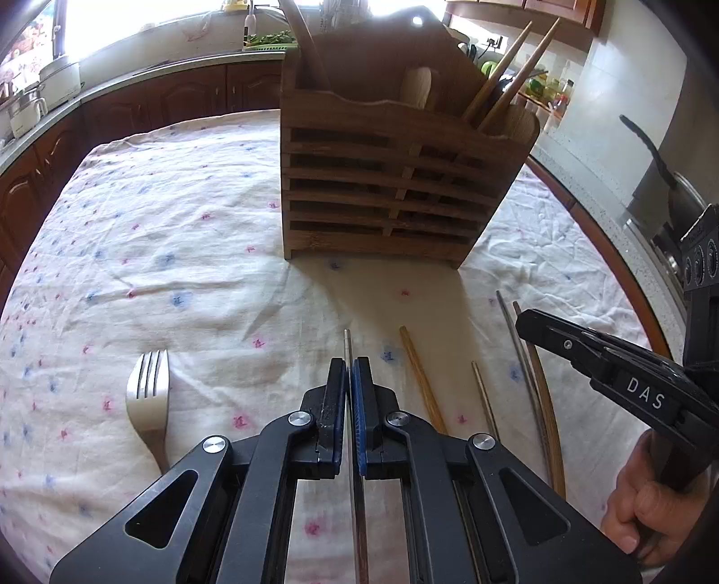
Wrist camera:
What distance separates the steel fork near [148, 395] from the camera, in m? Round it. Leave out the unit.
0.11
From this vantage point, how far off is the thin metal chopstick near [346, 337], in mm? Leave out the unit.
162
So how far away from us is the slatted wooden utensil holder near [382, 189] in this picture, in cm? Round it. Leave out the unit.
15
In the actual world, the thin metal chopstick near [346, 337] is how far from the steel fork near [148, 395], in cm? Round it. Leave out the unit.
12
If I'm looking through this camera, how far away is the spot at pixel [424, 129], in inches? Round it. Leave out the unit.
5
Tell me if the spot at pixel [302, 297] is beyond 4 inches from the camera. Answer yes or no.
yes
